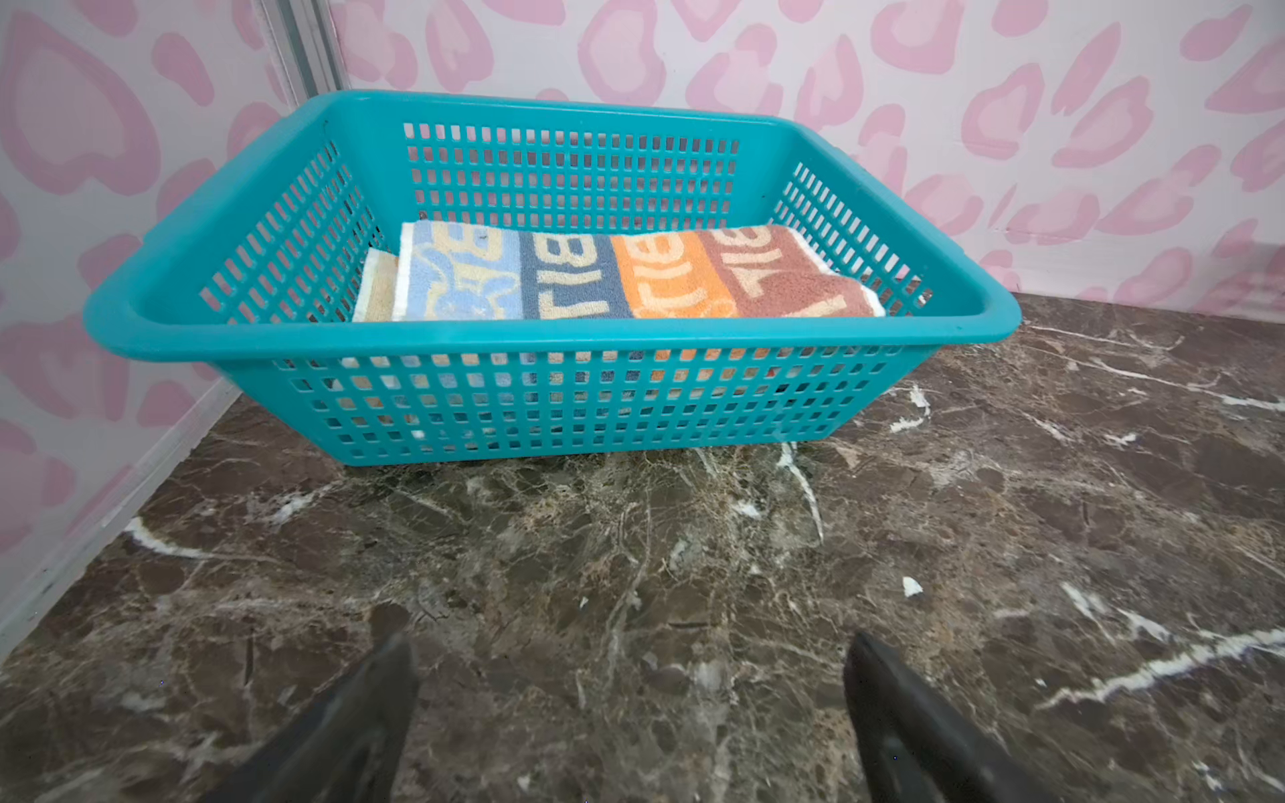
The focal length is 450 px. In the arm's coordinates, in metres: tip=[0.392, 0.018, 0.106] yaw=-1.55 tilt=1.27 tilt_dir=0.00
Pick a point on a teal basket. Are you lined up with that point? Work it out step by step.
Teal basket: pixel (234, 291)
Going straight down, the gripper lands at: (594, 762)
Error right in the image: about -0.164 m
Error up in the image: about 0.137 m
Image right, in the arm's axes = (cos(yaw), sin(yaw)) = (cos(-1.55), sin(-1.55)) = (0.021, -1.000)
Image up, in the arm's axes = (-sin(yaw), cos(yaw)) = (1.000, 0.021)
Move = error right * image right + error up * image up = -0.164 * (0.021, -1.000) + 0.137 * (1.000, 0.021) = (0.134, 0.167) m
Target = tip + move = (0.392, 0.018) + (0.134, 0.167) = (0.526, 0.185) m
Distance to move = sqrt(0.134^2 + 0.167^2) = 0.214 m
Lined up (within 0.02 m)? 0.214 >= 0.02, so no
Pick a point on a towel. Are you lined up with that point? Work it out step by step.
Towel: pixel (470, 272)
Going straight down, the gripper lands at: (594, 762)
Error right in the image: about -0.085 m
Error up in the image: about 0.207 m
Image right, in the arm's axes = (cos(yaw), sin(yaw)) = (cos(-1.55), sin(-1.55)) = (0.021, -1.000)
Image up, in the arm's axes = (-sin(yaw), cos(yaw)) = (1.000, 0.021)
Move = error right * image right + error up * image up = -0.085 * (0.021, -1.000) + 0.207 * (1.000, 0.021) = (0.205, 0.089) m
Target = tip + move = (0.392, 0.018) + (0.205, 0.089) = (0.597, 0.107) m
Distance to move = sqrt(0.205^2 + 0.089^2) = 0.223 m
Lined up (within 0.02 m)? 0.223 >= 0.02, so no
